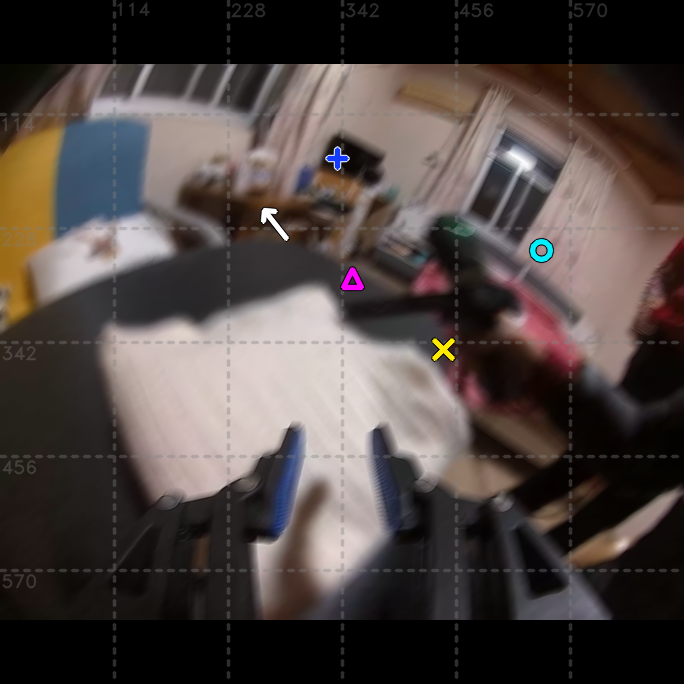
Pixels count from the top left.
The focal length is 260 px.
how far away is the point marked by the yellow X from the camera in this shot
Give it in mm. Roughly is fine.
503 mm

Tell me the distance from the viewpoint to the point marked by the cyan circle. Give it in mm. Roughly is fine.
1960 mm

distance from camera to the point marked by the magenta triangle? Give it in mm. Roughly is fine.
609 mm

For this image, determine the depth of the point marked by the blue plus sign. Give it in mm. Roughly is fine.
1802 mm

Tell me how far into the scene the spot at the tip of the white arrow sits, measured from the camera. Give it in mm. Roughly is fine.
1016 mm

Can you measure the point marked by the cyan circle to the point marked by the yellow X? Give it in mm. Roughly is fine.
2707 mm

